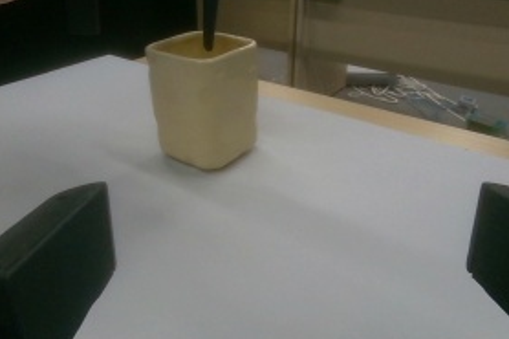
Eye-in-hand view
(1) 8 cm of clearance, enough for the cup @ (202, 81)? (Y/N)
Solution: N.
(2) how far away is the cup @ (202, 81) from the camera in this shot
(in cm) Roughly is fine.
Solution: I'd say 33 cm.
